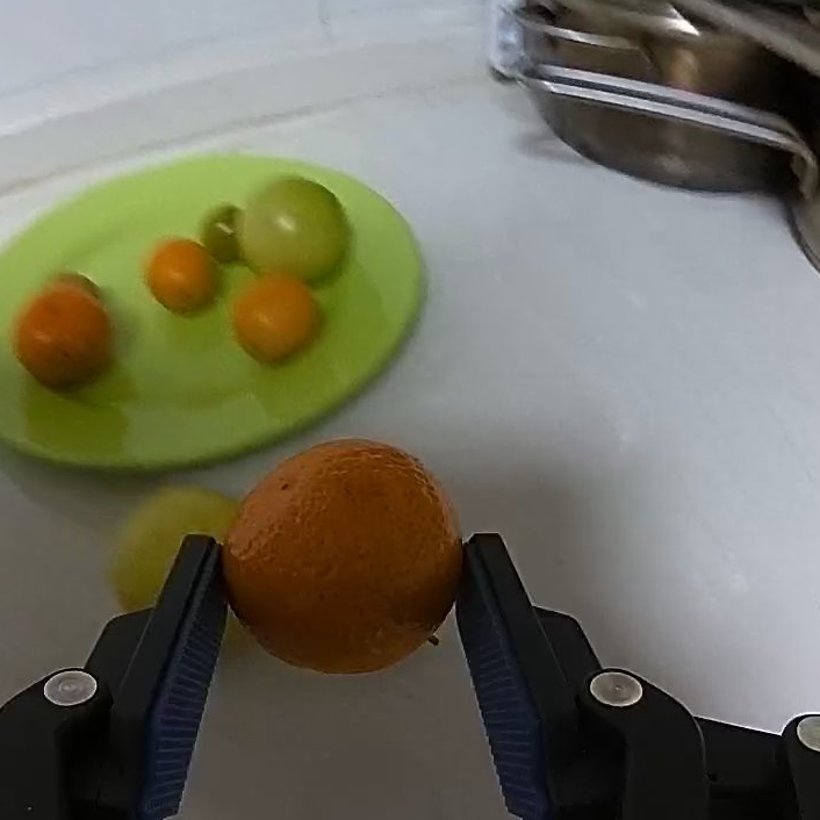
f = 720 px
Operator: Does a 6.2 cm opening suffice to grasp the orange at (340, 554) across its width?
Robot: yes
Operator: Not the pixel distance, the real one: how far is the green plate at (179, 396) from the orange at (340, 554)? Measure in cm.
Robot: 19.4
